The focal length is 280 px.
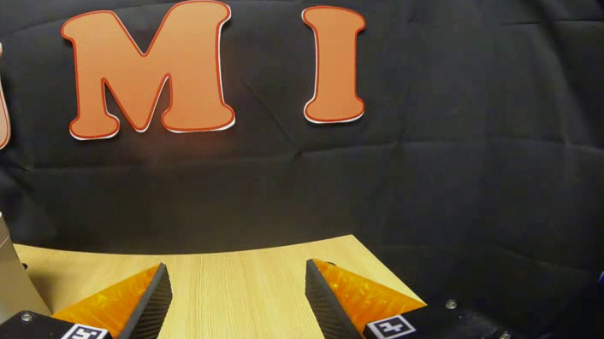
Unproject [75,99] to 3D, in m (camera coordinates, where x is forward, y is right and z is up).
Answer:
(0.396, -0.452, 0.160)

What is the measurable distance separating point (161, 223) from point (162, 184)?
118 millimetres

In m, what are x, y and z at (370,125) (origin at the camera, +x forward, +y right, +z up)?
(0.656, 0.174, 0.116)

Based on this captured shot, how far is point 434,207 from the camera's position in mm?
815

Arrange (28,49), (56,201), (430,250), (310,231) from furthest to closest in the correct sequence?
(430,250) → (310,231) → (56,201) → (28,49)

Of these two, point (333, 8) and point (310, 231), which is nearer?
point (333, 8)

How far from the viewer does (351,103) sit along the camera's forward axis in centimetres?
61.4

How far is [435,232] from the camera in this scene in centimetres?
85.4

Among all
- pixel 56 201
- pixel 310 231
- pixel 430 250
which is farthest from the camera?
pixel 430 250

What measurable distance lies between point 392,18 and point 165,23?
0.556 meters

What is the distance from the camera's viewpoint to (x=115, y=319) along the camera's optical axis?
73mm

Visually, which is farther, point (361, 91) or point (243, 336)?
point (361, 91)

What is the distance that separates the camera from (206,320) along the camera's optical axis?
16.41 inches

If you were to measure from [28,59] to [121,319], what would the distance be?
66.4cm

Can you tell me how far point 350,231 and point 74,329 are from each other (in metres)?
0.754

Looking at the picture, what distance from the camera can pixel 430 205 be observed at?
808mm

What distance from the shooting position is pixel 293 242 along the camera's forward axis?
712mm

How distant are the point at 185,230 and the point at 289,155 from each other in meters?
0.317

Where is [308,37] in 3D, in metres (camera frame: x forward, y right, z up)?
(0.528, 0.030, 0.319)

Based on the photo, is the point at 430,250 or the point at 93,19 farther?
the point at 430,250

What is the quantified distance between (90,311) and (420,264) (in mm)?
1027

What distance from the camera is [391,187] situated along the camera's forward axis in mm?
747

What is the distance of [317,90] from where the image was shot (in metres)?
0.574
